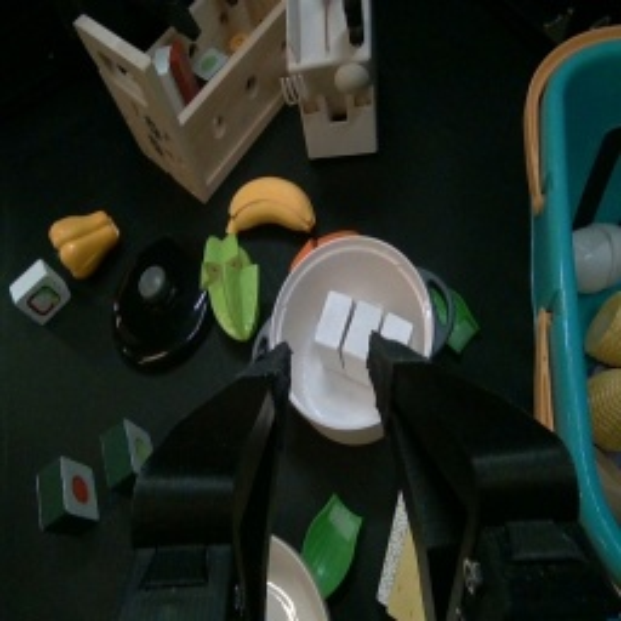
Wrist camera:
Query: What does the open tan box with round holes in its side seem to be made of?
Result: wood
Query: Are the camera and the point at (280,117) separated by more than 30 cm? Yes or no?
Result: Yes
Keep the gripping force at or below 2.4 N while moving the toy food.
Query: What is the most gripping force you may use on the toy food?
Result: 2.4 N
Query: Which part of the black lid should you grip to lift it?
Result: knob
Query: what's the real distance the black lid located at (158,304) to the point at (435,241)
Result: Looks like 29.6 cm.
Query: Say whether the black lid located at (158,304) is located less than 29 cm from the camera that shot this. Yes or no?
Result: No
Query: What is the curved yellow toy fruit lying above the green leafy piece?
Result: a banana
